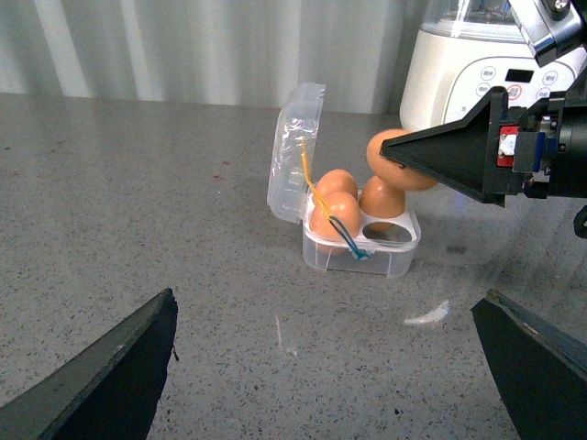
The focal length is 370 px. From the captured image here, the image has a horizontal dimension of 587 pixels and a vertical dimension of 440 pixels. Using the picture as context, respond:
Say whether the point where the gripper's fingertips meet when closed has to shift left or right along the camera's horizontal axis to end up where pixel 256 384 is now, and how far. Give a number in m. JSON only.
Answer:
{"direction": "left", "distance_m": 0.031}

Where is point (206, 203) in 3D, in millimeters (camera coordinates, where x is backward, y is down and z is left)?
(-402, -24, 94)

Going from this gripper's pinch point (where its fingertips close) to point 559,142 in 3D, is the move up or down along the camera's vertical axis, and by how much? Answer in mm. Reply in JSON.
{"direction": "up", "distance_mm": 62}

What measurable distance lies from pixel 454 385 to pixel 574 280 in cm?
18.4

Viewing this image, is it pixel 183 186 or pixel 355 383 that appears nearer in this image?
pixel 355 383

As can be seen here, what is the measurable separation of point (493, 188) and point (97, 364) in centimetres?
20.3

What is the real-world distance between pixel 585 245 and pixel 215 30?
2.197 feet

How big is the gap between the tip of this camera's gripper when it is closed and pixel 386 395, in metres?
0.150

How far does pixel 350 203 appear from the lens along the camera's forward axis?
0.981 feet

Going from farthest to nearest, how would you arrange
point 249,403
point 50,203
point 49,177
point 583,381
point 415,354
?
point 49,177, point 50,203, point 415,354, point 249,403, point 583,381

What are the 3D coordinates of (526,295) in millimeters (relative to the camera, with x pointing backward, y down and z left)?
(-301, 58, -193)

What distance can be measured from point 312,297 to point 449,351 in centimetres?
10.4

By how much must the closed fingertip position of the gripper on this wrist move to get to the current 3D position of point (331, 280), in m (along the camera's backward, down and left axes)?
(-0.203, 0.024, -0.023)

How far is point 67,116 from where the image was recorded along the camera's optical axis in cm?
64.6

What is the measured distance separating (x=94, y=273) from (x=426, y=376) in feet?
0.860

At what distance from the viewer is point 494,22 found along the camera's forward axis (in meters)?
0.479

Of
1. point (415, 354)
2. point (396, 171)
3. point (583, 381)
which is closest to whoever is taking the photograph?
point (583, 381)

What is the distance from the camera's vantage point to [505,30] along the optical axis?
0.463 m

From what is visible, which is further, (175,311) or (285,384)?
(285,384)

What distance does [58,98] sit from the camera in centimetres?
74.8

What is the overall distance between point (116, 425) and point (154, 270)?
0.808 ft

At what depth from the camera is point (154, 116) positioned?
2.206 ft

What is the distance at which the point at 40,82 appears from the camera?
29.69 inches

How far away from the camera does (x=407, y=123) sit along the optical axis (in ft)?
1.870

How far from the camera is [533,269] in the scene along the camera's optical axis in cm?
33.2

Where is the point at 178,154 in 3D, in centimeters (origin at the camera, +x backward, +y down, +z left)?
(-52.0, -10.1, 16.3)
